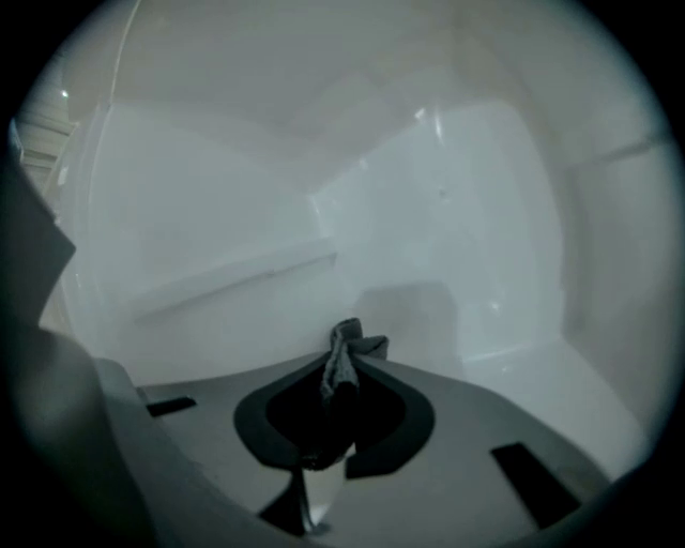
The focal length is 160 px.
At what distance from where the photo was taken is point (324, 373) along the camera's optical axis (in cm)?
8.4

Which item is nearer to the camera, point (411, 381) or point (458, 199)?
point (411, 381)

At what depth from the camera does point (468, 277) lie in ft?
0.325

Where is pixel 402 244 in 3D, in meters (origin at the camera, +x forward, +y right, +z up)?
(0.119, 0.046, 0.021)

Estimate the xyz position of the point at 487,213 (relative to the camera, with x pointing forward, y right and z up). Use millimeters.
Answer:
(85, 98, 40)

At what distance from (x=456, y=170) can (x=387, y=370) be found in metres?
0.136

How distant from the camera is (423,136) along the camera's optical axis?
9.2 cm

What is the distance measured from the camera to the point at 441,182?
96mm

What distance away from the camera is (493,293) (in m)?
0.091

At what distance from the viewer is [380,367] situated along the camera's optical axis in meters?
0.080

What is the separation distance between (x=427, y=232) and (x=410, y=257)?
0.022m

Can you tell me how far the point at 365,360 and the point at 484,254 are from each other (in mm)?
107

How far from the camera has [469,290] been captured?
0.100 metres

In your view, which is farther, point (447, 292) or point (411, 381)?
point (447, 292)

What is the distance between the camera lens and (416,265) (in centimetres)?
11.6

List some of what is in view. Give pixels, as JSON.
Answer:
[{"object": "pale inner wall", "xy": [428, 213]}, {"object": "dark grey cloth", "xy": [346, 348]}]
